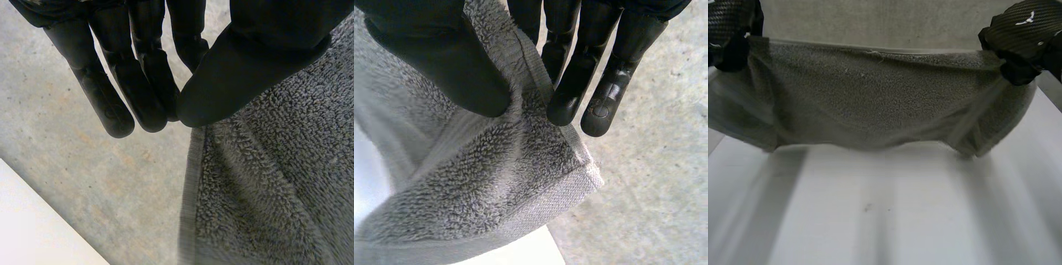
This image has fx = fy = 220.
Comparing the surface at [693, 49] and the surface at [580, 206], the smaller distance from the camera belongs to the surface at [693, 49].
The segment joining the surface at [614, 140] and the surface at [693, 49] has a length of 0.315 m.
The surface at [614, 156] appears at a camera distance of 0.653 m.
